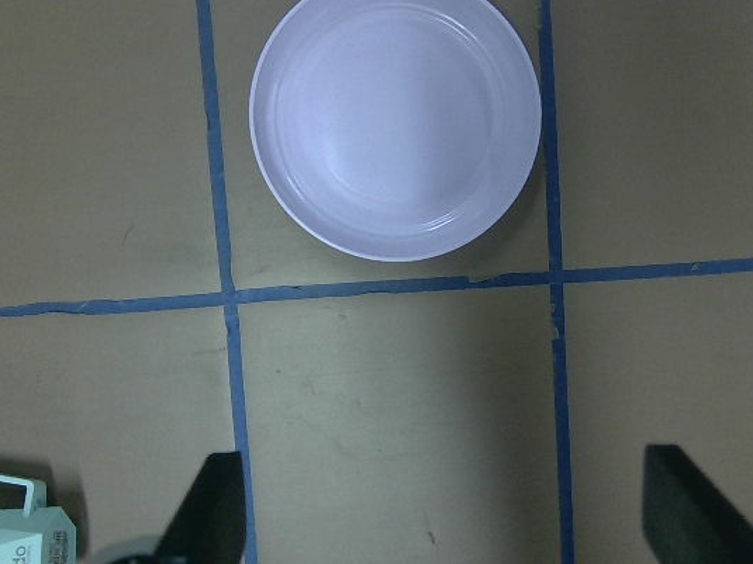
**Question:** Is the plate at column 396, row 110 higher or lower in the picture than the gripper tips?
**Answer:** Higher

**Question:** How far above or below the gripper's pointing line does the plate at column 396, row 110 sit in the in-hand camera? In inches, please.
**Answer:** Up by 4.2 inches

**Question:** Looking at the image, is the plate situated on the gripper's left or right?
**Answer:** Left

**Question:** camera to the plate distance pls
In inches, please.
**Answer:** About 18.5 inches

